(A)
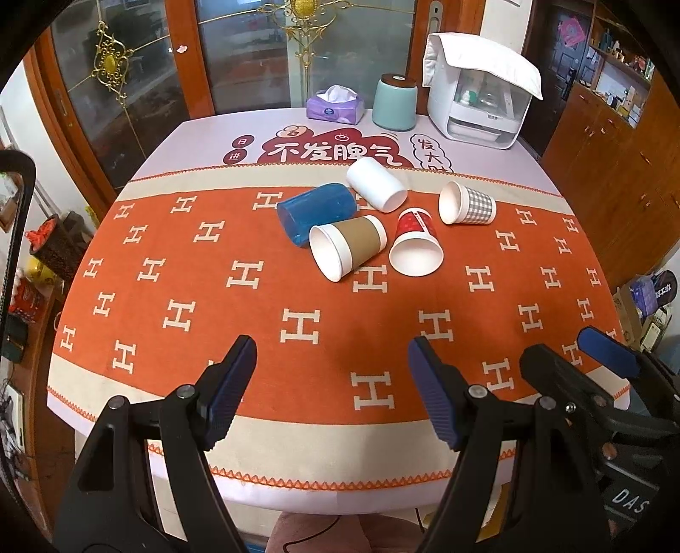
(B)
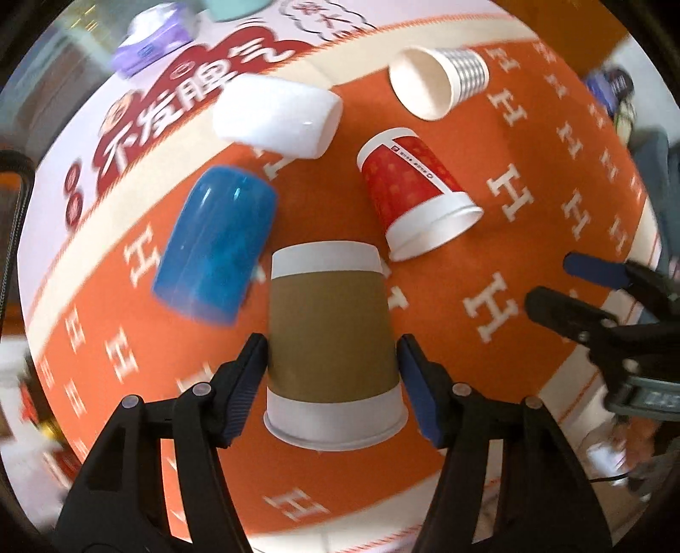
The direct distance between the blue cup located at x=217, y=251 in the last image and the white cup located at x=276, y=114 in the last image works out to 11.0 cm.
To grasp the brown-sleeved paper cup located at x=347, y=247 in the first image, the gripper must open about 6.4 cm.
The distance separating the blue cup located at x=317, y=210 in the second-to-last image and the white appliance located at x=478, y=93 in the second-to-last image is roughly 54.8 cm.
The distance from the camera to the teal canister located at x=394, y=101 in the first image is 53.0 cm.
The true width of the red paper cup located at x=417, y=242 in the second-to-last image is 6.3 cm.
